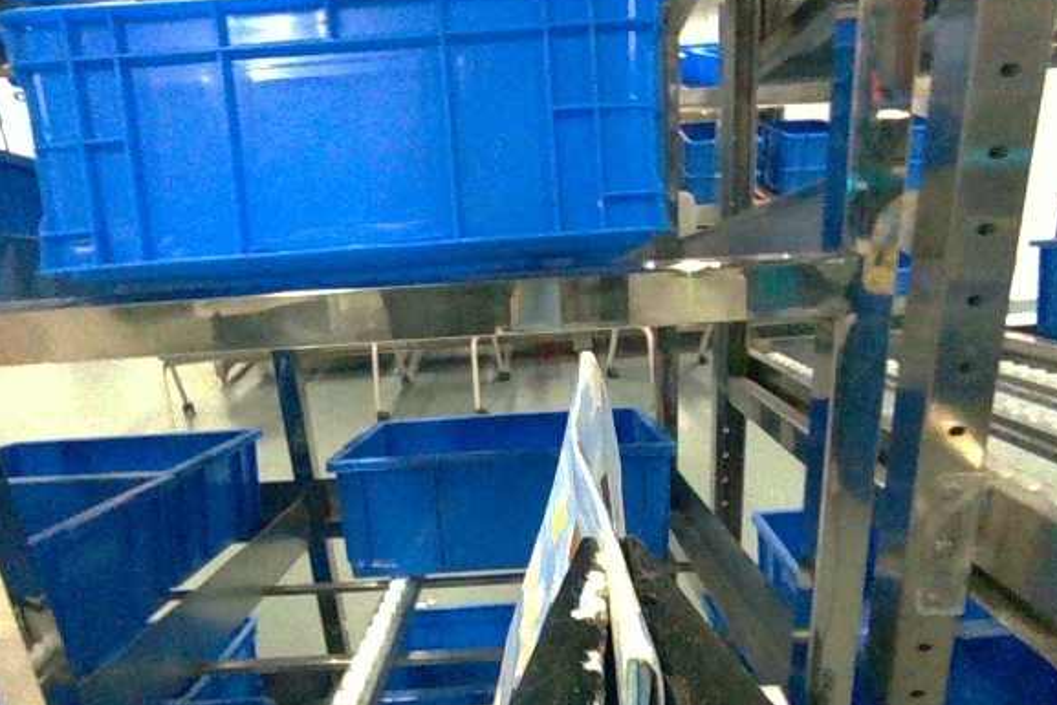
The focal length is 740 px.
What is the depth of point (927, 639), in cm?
61.0
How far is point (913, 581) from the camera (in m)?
0.590
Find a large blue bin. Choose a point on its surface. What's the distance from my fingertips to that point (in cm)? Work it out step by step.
Where the fingertips would meet: pixel (604, 565), depth ≈ 10.0 cm
Large blue bin: pixel (513, 154), depth ≈ 46.0 cm
Ahead = object depth - fingertip depth = 46.0 - 10.0 = 36.0 cm
Right of the fingertips ≈ -2.5 cm
Down from the fingertips ≈ -17.5 cm
Distance = √(ahead² + right² + down²) = √(36.0² + (-2.5)² + (-17.5)²) = 40.1 cm
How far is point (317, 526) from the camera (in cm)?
132.7
